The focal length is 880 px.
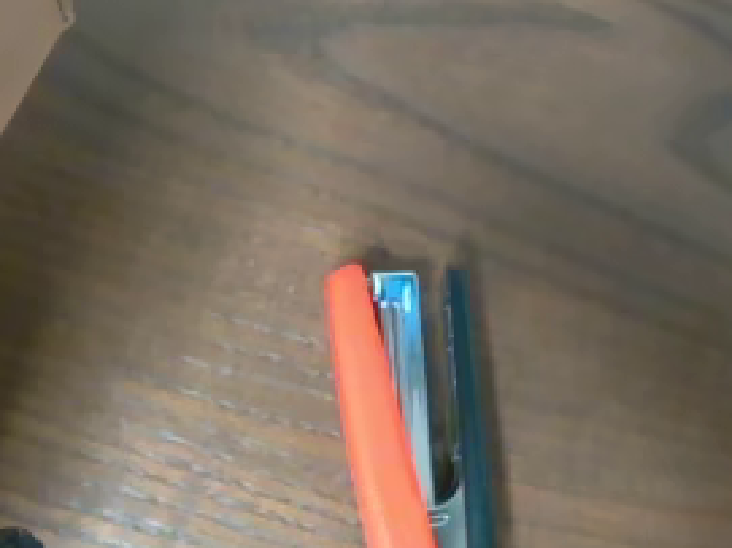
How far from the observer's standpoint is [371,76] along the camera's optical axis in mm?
280

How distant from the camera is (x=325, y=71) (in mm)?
280

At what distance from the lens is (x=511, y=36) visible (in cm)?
28.6

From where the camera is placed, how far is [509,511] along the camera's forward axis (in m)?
0.253

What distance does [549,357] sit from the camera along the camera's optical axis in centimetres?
26.3

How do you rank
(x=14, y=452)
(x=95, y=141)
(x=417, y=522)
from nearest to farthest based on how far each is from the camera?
(x=417, y=522) → (x=14, y=452) → (x=95, y=141)

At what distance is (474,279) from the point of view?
10.52 inches

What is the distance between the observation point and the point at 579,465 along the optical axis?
256 mm

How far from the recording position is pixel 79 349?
0.257 metres

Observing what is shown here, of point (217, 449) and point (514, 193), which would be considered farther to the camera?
point (514, 193)

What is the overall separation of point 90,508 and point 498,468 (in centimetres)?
11.4

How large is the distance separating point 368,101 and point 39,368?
0.125 m

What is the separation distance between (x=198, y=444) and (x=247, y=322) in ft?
0.121

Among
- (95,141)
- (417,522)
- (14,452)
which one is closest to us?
(417,522)

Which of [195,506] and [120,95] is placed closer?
[195,506]

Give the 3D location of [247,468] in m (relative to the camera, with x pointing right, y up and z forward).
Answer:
(-0.033, -0.055, 0.252)

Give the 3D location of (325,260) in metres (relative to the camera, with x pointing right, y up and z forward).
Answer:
(-0.011, 0.004, 0.266)

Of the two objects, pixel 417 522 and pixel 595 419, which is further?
pixel 595 419

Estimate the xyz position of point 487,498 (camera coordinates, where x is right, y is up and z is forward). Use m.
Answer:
(0.034, -0.062, 0.239)

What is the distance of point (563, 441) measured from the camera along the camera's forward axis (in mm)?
258

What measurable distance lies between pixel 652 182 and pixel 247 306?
0.440 feet

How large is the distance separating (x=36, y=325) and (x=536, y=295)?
14.5 centimetres

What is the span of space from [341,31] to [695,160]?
0.403 ft
